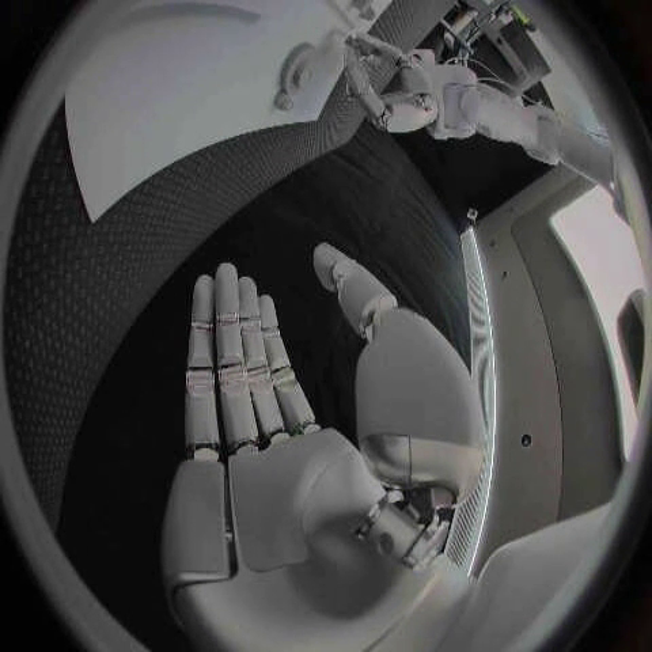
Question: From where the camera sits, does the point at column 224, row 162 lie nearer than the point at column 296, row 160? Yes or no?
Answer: Yes

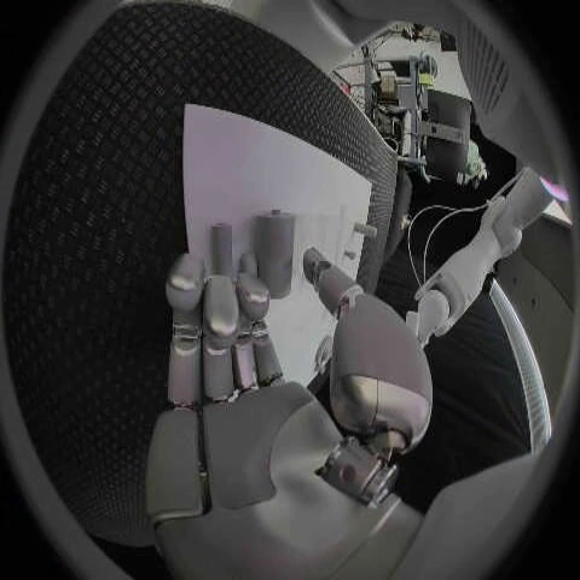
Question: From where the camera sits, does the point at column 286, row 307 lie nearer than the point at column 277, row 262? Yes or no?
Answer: No

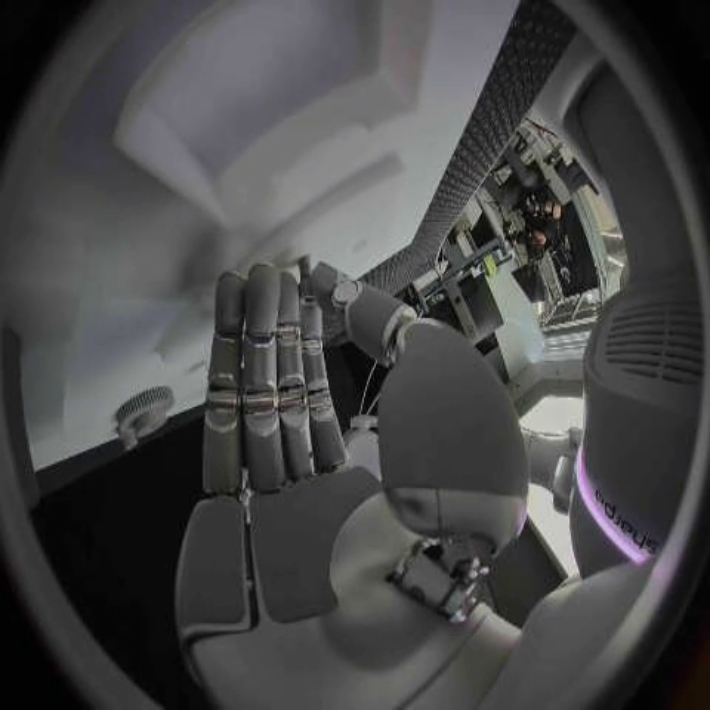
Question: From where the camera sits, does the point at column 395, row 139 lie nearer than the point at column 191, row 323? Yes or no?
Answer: Yes

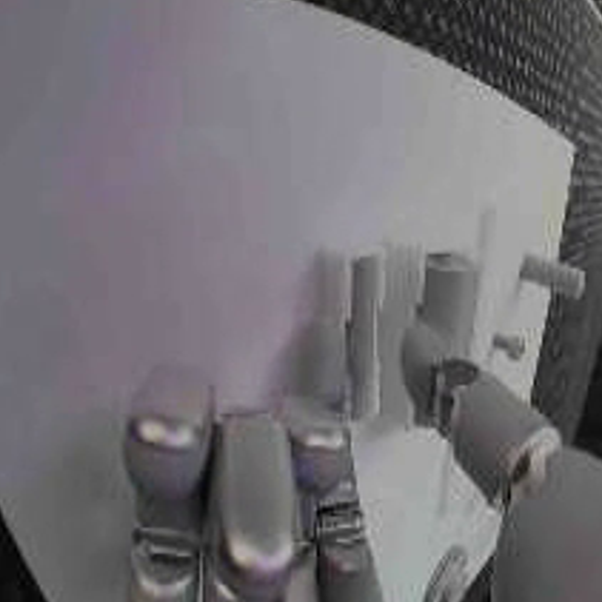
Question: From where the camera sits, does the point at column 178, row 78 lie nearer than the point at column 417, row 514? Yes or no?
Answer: Yes

